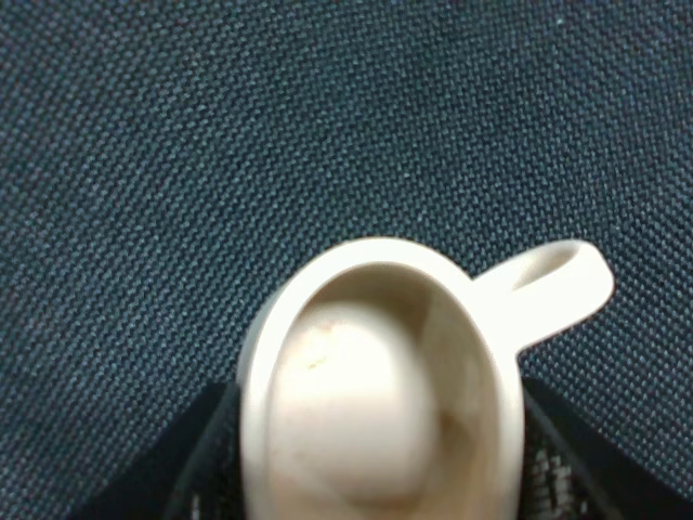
small cream cup (x, y) ... <379, 391>
estimated depth of point <13, 484> ... 5.2 inches
